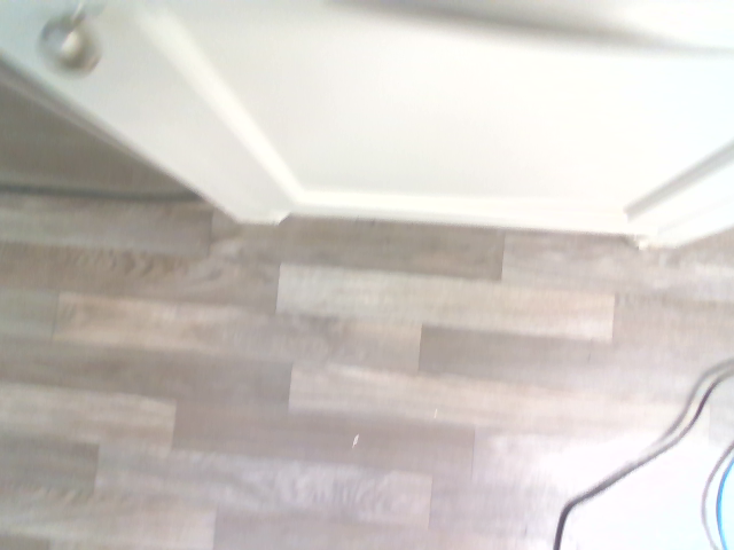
* **the spot at (311, 421) camera distance (centimeters):** 93
* **the spot at (305, 390) camera distance (centimeters):** 93
* **the spot at (68, 257) camera distance (centimeters):** 96
* **the spot at (631, 371) camera distance (centimeters):** 91
* **the spot at (18, 237) camera distance (centimeters):** 96
* **the spot at (593, 456) camera distance (centimeters):** 90
* **Euclidean distance the spot at (311, 421) to the spot at (593, 456) (centimeters):** 37
* **the spot at (366, 519) distance to camera (centimeters):** 91
